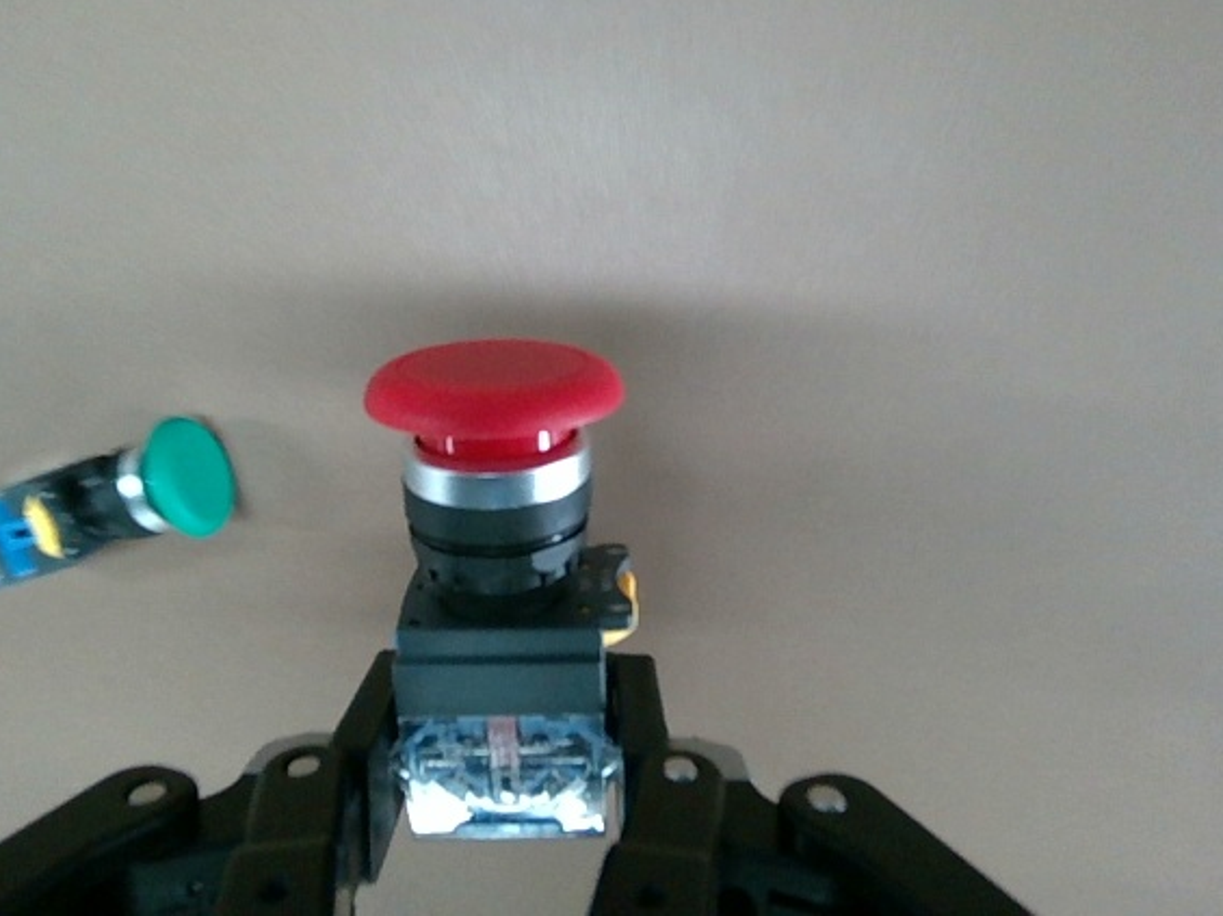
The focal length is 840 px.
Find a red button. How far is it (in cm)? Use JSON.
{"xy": [490, 406], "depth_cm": 12.6}
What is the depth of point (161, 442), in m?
0.249
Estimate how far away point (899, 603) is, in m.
0.282
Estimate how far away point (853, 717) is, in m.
0.291
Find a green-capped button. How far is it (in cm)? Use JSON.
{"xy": [187, 470], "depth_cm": 25.5}
